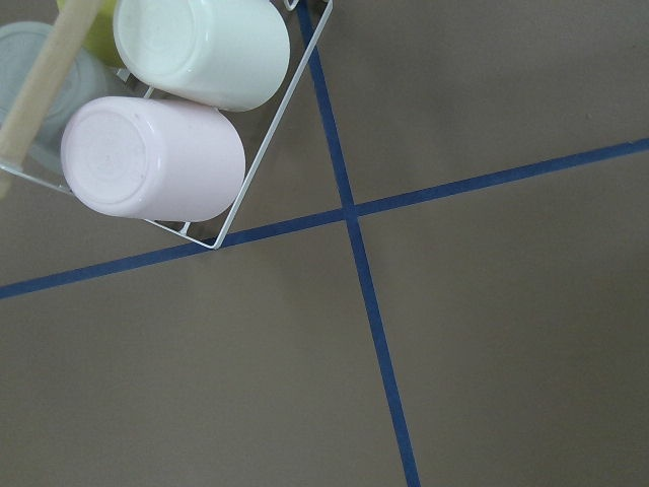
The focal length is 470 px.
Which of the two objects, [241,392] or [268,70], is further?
[241,392]

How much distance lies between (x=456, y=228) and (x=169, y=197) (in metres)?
0.233

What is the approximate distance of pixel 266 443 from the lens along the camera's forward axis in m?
0.375

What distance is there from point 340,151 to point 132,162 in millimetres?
196

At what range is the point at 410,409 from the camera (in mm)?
374

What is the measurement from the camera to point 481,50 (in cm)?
38.8

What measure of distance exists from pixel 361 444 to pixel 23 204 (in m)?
0.338

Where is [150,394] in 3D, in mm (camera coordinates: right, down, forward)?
(-140, 119, 378)

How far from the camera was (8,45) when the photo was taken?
22.8 centimetres

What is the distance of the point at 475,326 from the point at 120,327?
285 mm

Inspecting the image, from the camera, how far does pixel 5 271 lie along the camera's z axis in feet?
1.268

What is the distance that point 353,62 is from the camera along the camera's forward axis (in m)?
0.390

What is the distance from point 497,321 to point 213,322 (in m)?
0.227

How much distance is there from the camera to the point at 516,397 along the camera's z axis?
0.372m

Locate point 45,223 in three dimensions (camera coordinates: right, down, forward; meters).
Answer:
(-0.230, -0.019, 0.388)

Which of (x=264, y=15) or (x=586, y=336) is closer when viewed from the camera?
(x=264, y=15)

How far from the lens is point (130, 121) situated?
0.221 metres

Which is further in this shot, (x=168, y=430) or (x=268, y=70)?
(x=168, y=430)

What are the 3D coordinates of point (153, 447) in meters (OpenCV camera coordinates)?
(-0.137, 0.161, 0.376)

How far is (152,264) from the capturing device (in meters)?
0.384

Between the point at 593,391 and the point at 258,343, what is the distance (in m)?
0.268
